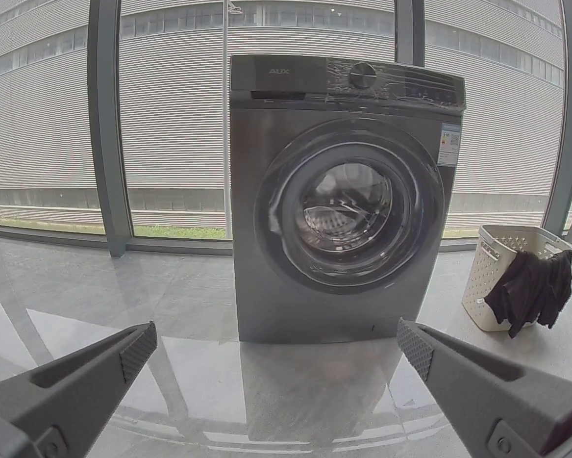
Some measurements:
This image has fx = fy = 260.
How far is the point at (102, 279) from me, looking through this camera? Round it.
105 cm
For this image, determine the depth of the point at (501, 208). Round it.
143 cm
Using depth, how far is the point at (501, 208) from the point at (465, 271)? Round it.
65 cm
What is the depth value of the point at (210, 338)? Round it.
83 cm
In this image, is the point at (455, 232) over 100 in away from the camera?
no
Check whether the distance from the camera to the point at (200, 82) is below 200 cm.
yes
